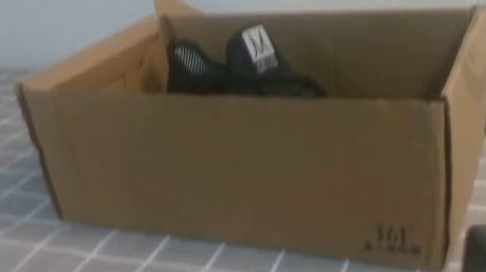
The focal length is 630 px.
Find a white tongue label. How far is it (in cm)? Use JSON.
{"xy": [257, 41], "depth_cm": 54.8}
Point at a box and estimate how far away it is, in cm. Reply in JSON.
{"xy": [360, 173], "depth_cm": 40.1}
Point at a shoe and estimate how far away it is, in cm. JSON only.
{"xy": [260, 70], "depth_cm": 54.5}
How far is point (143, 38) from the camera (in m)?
0.61
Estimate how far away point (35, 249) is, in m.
0.49
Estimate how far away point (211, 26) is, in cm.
63.6
